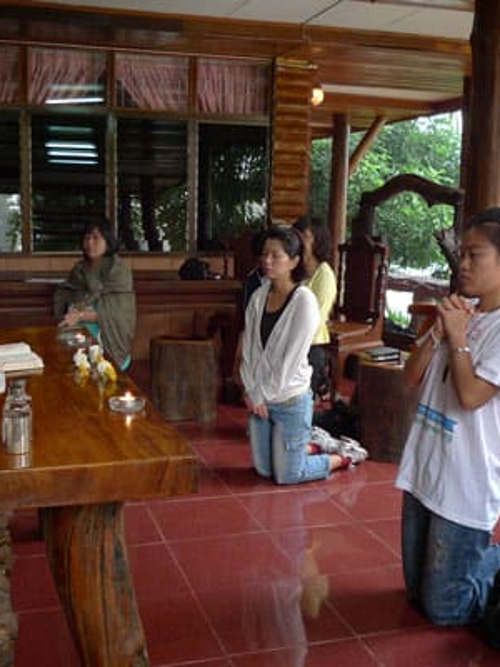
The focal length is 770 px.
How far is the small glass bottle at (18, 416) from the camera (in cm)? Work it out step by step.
Opposite edges: (17, 378), (17, 455)
True span ≈ 18.8 cm
Apparent span = 455 − 378 = 77 px
Depth = focal length × true span / apparent span = 770 × 18.8 / 77 = 188.0 cm
